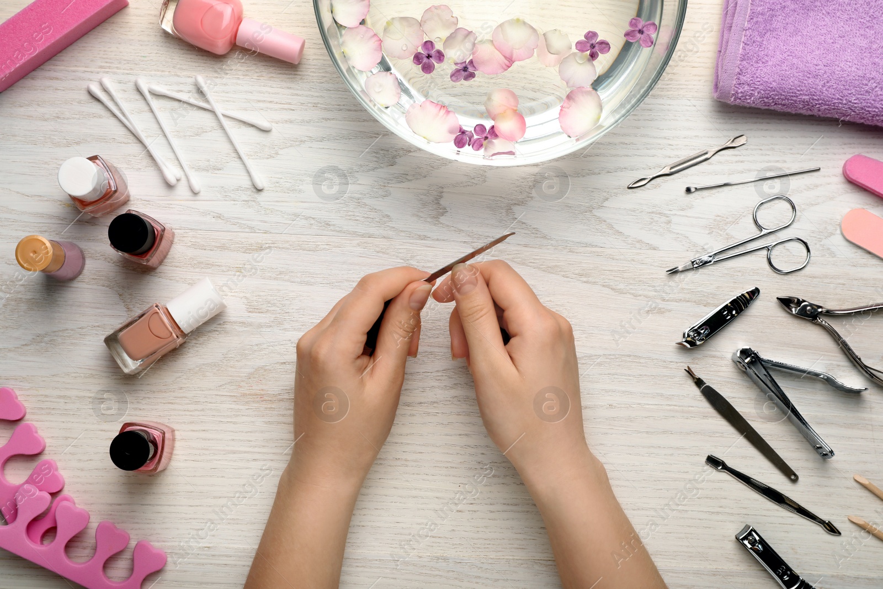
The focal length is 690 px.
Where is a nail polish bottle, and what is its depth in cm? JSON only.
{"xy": [163, 327], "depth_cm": 37.5}
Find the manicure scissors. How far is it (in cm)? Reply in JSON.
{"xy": [759, 235], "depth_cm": 39.2}
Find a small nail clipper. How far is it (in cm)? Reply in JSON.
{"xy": [781, 397], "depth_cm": 38.3}
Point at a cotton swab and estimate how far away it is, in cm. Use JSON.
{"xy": [207, 107], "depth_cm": 39.3}
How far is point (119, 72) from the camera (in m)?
0.395
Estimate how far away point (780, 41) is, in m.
0.376
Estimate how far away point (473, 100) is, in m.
0.382
